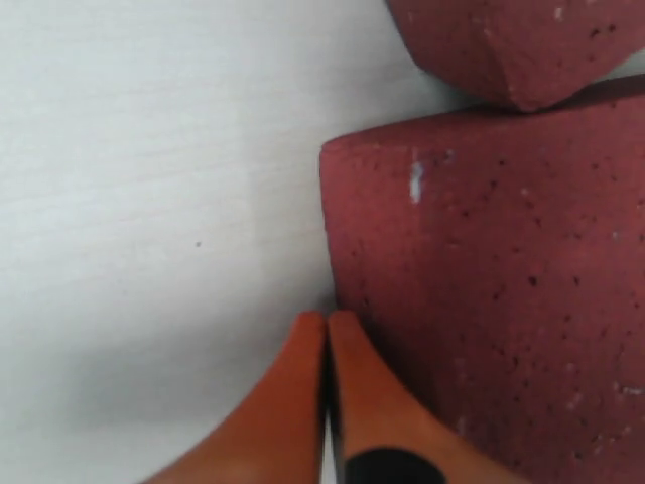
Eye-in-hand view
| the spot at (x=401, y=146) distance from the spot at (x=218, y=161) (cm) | 5.0 |
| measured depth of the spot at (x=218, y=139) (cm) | 12.0 |
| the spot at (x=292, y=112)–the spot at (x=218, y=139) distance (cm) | 2.0 |
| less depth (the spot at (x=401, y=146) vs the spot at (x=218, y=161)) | spot at (x=401, y=146) |
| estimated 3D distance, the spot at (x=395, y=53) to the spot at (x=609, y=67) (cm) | 5.2 |
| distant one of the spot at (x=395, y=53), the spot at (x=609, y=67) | spot at (x=395, y=53) |
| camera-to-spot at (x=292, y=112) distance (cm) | 12.5 |
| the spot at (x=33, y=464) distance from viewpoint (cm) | 11.6 |
